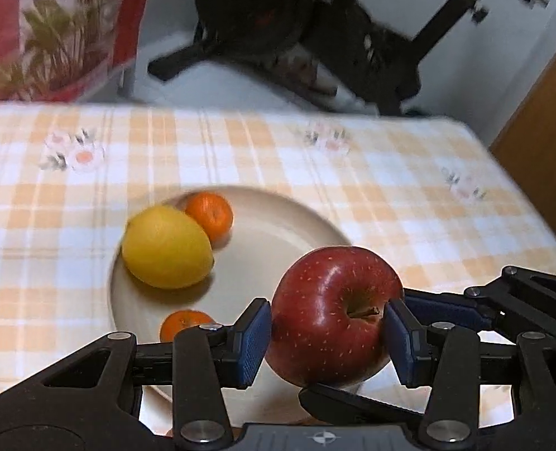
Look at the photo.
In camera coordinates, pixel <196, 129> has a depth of 42.5 centimetres.
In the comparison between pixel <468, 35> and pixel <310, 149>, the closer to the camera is pixel <310, 149>.
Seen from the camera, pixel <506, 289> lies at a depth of 18.0 centimetres.
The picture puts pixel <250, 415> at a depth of 24.8 centimetres.
